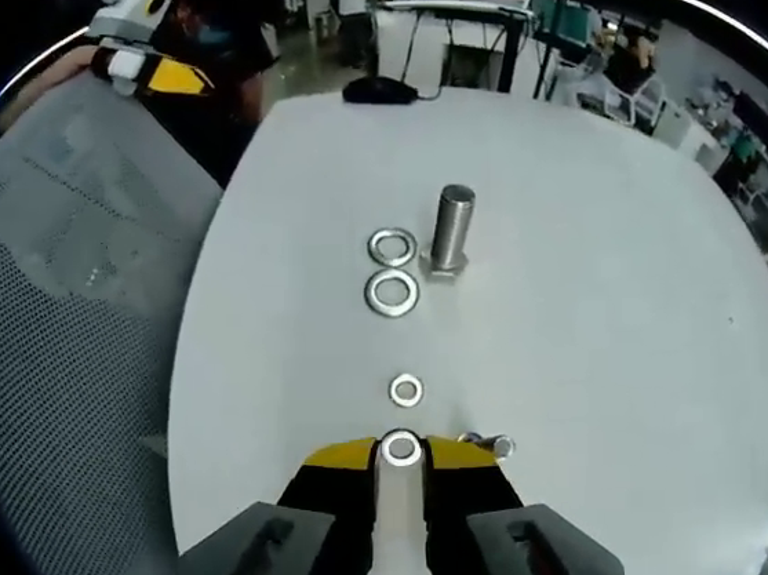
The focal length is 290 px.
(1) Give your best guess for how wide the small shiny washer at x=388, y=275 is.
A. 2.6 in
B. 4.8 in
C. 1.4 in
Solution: C
